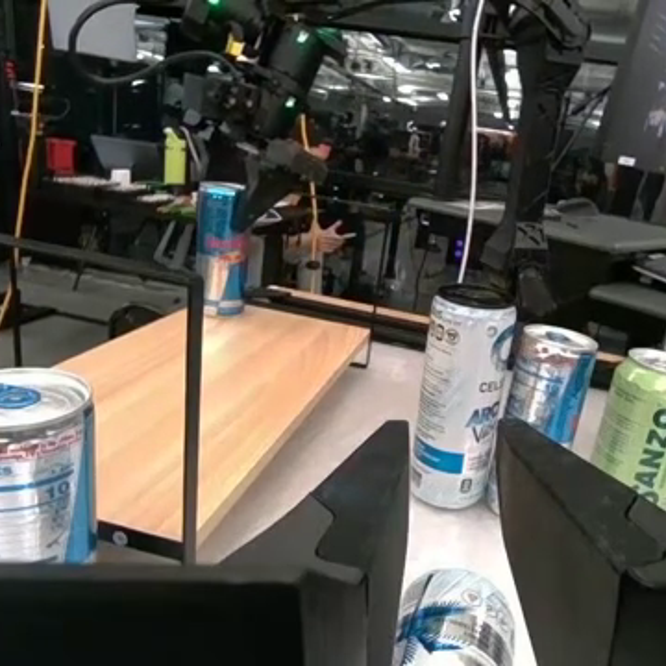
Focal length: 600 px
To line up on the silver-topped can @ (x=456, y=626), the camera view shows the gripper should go down.
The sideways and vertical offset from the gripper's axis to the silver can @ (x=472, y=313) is 0.039 m to the right and 0.059 m down.
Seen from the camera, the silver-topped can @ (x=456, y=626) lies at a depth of 0.247 m.
